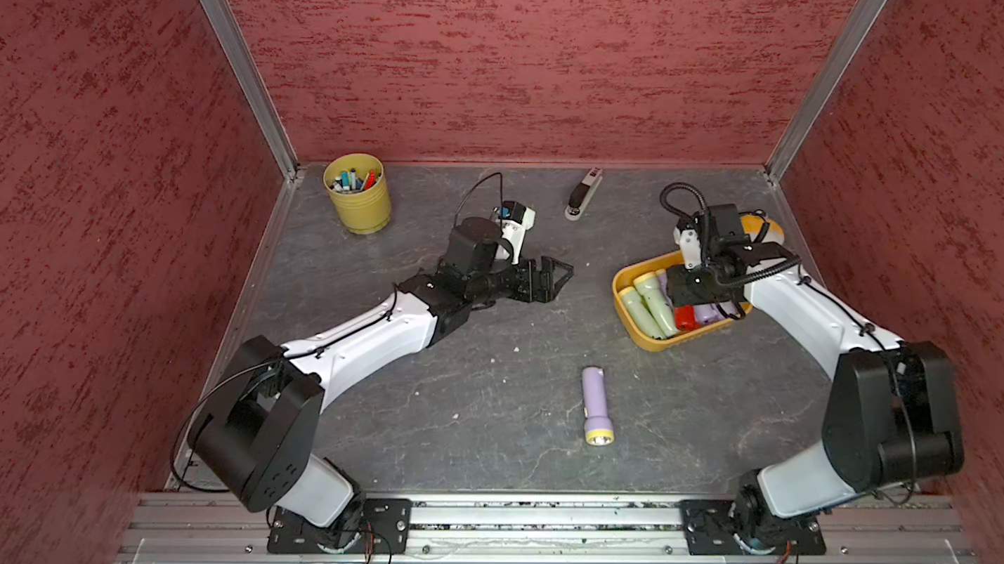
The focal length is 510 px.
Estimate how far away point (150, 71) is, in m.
0.79
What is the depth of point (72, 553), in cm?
65.8
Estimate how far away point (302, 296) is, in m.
1.01
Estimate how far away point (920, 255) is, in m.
0.84
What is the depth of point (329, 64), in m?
1.04
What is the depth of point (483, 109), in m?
1.13
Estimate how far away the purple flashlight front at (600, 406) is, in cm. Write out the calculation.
Edges: (600, 367), (600, 445)
True size ≈ 12.4 cm
Size in the image = 445 − 367 = 78 px
Depth = focal length × true size / size in the image = 510 × 12.4 / 78 = 81.1 cm
